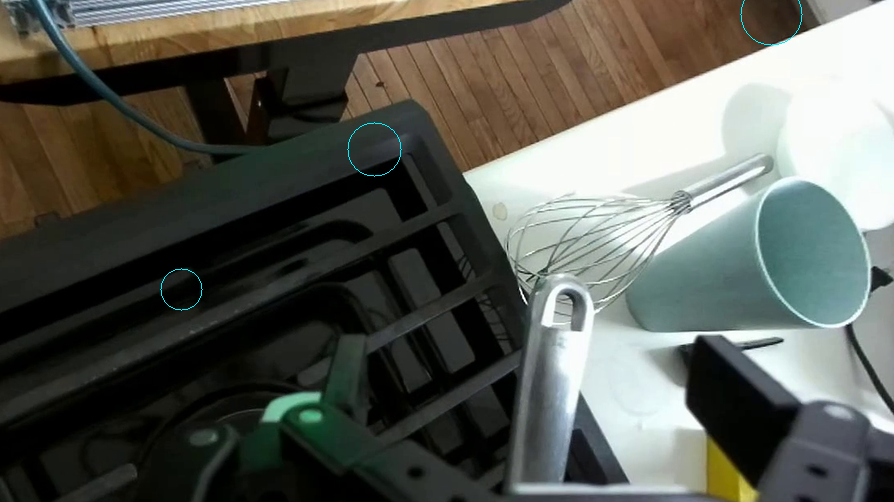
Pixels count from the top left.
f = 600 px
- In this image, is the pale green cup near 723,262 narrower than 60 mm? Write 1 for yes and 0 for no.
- 0
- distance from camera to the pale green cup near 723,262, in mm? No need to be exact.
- About 344 mm
